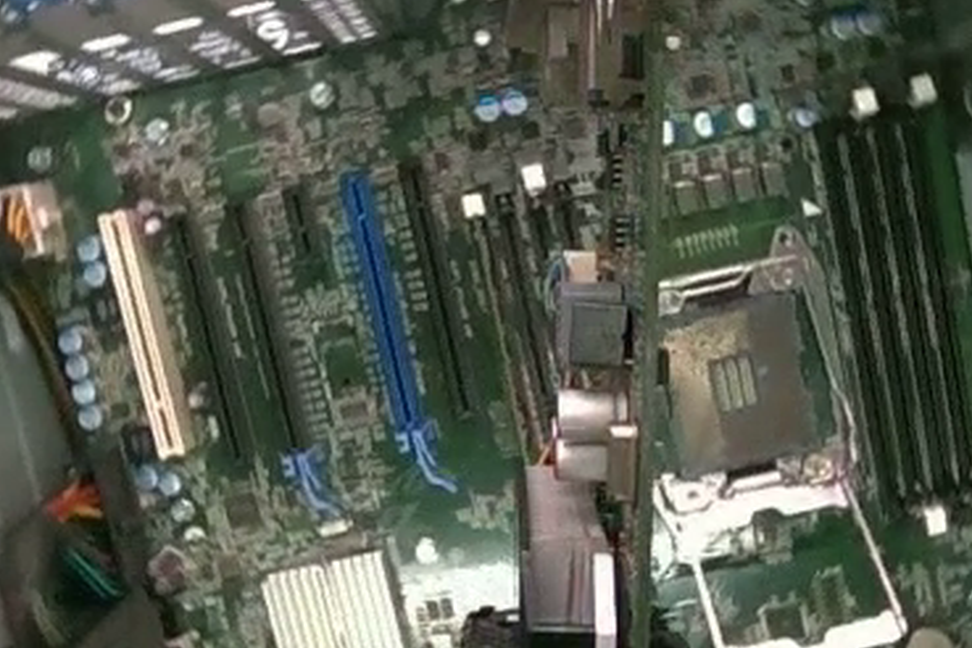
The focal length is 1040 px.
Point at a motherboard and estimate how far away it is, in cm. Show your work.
Pixel: (320, 267)
Edge pixels: (141, 502), (970, 287)
Apparent span = sqrt((970 - 141)^2 + (502 - 287)^2) = 856 px
Real span: about 30.2 cm
Distance from the camera = focal length * real span / apparent span = 1040 * 30.2 / 856 = 36.7 cm
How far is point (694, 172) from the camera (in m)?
0.362
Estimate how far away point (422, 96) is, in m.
0.359
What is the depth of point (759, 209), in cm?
36.4
